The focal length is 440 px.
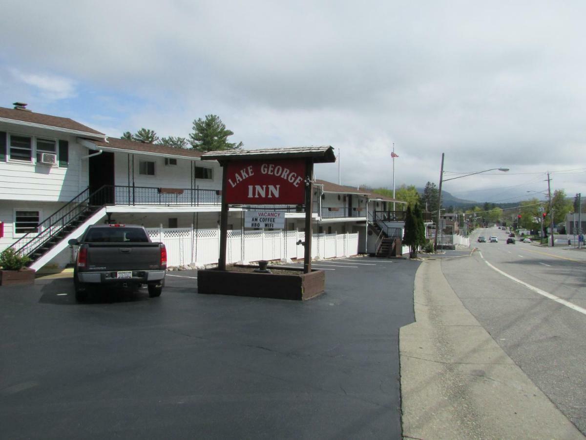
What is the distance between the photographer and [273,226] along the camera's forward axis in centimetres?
1152

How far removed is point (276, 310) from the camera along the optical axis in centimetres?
908

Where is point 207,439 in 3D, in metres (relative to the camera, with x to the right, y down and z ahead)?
(-0.72, 1.85, 3.68)

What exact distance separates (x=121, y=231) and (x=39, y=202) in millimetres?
8497

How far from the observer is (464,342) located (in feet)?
23.4

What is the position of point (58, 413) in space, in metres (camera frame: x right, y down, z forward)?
(-2.22, 1.83, 4.12)

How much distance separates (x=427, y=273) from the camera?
2092 cm

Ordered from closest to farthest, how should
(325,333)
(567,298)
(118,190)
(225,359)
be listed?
(225,359) < (325,333) < (567,298) < (118,190)

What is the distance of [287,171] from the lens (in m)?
11.1

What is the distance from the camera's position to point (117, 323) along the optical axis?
7.80 metres

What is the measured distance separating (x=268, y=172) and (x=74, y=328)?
5843mm

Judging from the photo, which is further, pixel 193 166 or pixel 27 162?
pixel 193 166

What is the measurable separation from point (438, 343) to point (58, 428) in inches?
216

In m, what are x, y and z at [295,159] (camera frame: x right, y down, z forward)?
(0.07, -1.53, 11.05)

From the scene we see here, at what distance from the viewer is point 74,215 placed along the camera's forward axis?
1819cm

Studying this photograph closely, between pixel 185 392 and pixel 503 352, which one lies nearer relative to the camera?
pixel 185 392

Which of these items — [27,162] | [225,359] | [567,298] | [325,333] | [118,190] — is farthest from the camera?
[118,190]

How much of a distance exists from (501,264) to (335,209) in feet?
46.4

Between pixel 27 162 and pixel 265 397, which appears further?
pixel 27 162

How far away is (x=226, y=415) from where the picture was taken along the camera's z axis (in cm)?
412

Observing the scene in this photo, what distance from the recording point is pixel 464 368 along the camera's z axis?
5.80 m

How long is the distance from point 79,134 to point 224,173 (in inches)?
361

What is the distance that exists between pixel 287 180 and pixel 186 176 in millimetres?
13492
